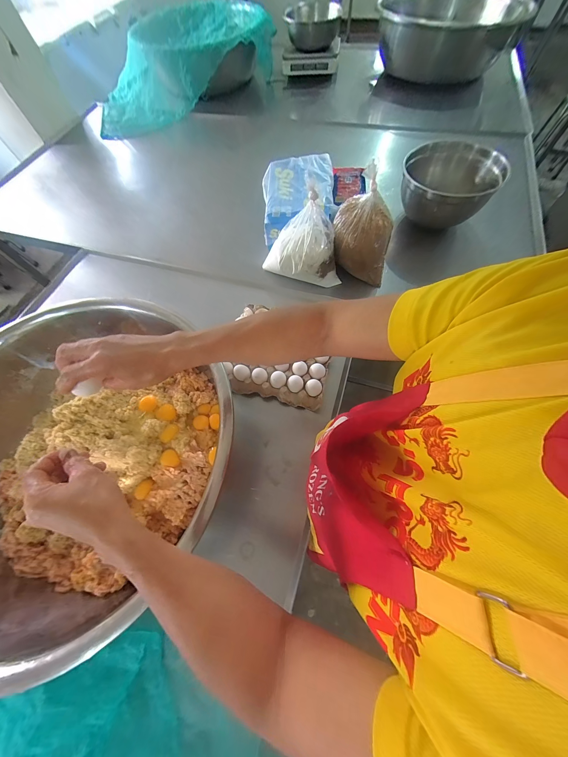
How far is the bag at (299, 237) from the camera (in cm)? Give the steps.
Endpoints: (311, 182), (311, 284)
Actual size ≈ 32.2 cm
Apparent size = 284 - 182 = 102 px
Focal length ≈ 250 px
Depth = focal length * actual size / apparent size = 250 * 32.2 / 102 = 78.9 cm
